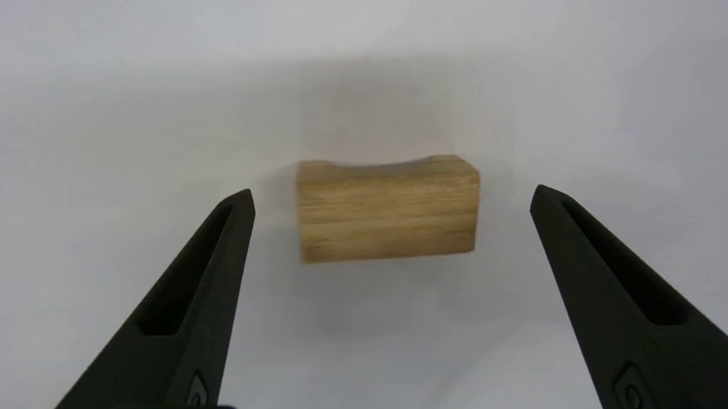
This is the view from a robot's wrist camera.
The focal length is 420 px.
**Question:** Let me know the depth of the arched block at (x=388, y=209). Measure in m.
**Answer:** The depth is 0.127 metres.

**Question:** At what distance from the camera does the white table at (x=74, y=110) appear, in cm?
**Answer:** That's 14.1 centimetres.

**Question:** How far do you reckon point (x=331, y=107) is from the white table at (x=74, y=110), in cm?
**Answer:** Around 8.6 centimetres, point to point.

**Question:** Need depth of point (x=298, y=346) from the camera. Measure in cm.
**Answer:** Around 17.5 centimetres.

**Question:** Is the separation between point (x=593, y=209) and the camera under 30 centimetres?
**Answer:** Yes

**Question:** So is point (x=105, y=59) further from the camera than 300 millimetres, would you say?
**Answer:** No

